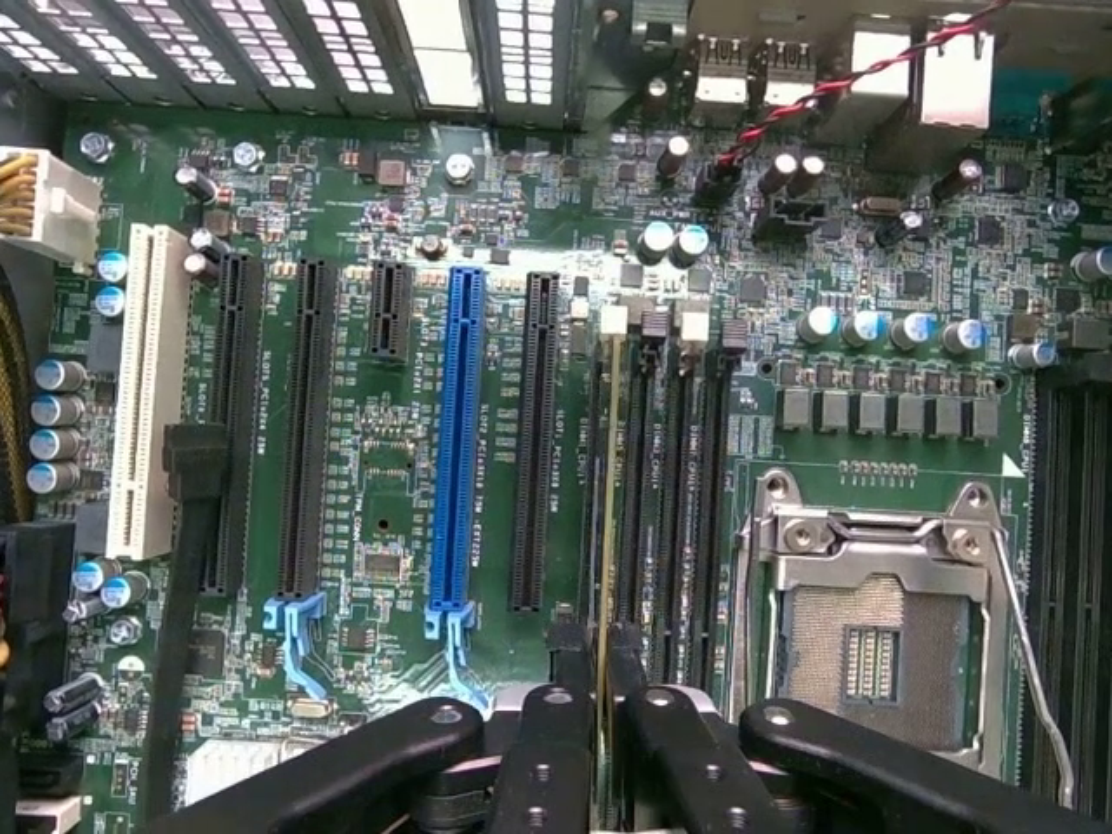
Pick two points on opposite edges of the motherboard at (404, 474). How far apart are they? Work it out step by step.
Physical span ≈ 26.9 cm
Edge pixels: (48, 468), (1031, 486)
Span in pixels = sqrt((1031 - 48)^2 + (486 - 468)^2) = 983 px
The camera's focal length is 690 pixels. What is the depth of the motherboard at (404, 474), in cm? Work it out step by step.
Depth = focal length * physical span / span in pixels = 690 * 26.9 / 983 = 18.9 cm
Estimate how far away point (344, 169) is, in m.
0.19
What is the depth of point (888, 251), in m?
0.19
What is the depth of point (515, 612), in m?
0.18
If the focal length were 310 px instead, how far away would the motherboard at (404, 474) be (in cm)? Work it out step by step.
Depth = focal length * physical span / span in pixels = 310 * 26.9 / 983 = 8.5 cm
